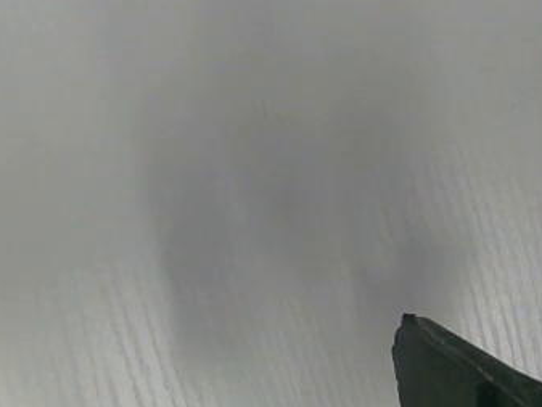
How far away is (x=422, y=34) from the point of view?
208 millimetres

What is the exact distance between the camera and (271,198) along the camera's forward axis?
212mm

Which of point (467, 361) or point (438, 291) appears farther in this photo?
point (438, 291)

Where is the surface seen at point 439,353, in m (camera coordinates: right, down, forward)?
(0.028, 0.026, 0.119)

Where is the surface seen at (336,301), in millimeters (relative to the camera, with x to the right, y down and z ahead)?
(19, 30, 209)

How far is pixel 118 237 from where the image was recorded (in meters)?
0.22

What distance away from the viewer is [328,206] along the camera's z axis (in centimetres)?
21.0

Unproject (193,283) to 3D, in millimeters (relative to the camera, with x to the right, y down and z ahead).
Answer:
(-24, 25, 214)

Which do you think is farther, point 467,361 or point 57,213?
point 57,213

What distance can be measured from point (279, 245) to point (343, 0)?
0.07 m

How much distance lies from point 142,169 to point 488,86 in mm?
105

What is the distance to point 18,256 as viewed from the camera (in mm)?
221

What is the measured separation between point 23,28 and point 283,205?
103 mm

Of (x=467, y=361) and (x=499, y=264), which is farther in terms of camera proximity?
(x=499, y=264)

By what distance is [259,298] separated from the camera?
212mm

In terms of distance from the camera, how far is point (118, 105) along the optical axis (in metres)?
0.22

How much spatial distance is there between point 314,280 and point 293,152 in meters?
0.04

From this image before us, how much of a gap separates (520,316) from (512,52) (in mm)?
75

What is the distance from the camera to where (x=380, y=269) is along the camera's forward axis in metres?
0.21

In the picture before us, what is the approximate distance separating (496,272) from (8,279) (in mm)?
152

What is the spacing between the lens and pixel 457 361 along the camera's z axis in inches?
4.43
